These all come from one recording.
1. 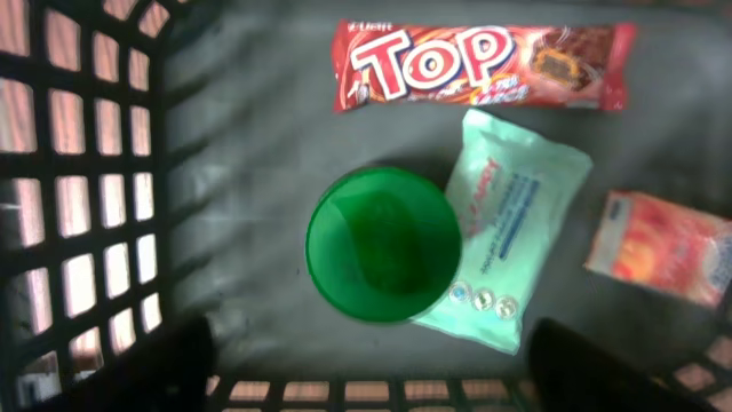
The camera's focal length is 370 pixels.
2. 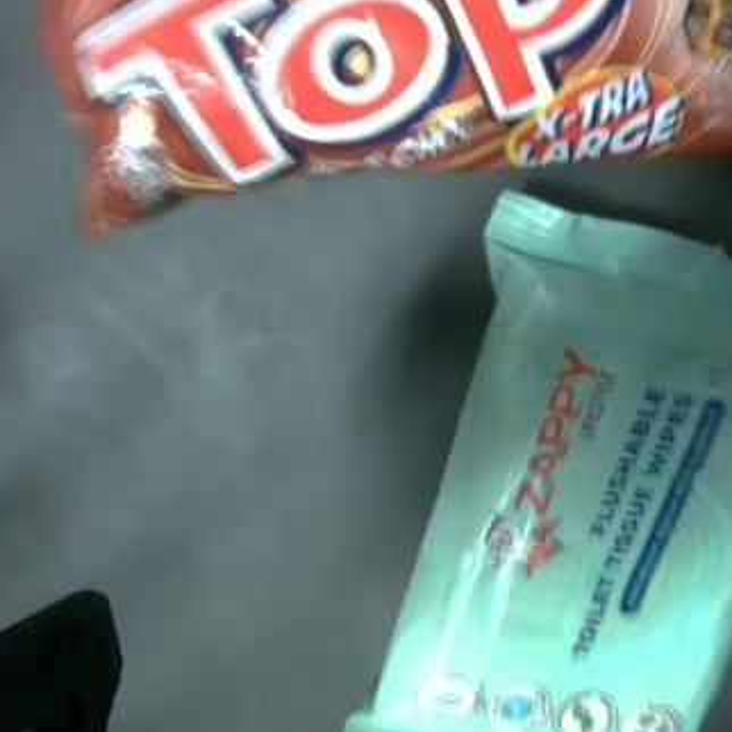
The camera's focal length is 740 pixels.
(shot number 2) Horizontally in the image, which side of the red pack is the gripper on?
right
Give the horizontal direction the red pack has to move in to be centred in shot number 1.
left
